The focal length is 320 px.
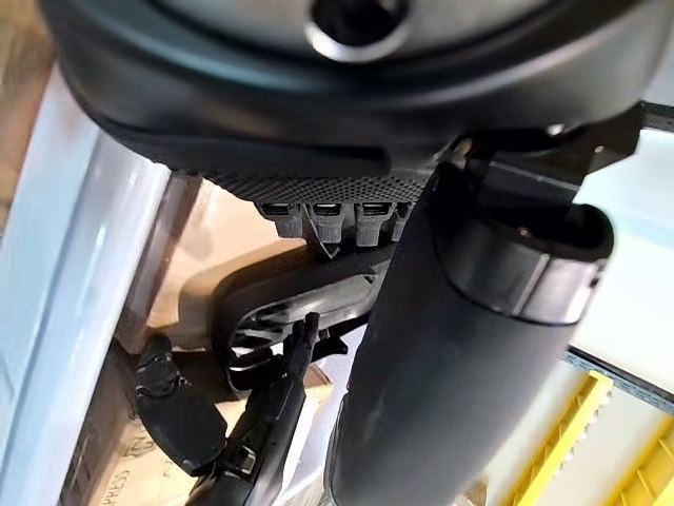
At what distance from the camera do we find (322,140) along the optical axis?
61mm

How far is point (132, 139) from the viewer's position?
0.212 ft

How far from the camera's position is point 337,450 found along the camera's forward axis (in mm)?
99

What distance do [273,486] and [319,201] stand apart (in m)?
0.215

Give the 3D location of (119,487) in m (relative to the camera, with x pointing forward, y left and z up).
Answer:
(0.272, 0.203, -0.191)

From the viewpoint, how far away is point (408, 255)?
6.9cm

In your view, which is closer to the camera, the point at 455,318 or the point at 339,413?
the point at 455,318

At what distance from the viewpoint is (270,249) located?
12.83 inches

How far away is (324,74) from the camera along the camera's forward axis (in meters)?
0.053

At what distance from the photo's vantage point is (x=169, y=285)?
0.281 m

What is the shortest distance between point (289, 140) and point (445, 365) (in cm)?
5.6

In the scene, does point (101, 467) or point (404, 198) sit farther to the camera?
point (101, 467)

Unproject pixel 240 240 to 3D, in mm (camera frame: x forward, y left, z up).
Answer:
(300, 106, 26)

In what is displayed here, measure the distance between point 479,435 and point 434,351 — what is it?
2.6cm

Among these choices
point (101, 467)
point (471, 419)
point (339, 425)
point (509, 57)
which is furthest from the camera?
point (101, 467)

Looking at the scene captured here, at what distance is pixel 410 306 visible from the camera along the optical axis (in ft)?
0.226

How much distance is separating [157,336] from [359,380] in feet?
0.875

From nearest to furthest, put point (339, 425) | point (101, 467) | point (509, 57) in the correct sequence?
point (509, 57) < point (339, 425) < point (101, 467)

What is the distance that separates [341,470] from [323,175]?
0.087 metres

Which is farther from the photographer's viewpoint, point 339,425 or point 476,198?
point 339,425

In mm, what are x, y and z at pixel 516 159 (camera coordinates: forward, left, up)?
(57, -30, 20)

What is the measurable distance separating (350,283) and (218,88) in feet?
0.979

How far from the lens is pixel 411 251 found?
68mm
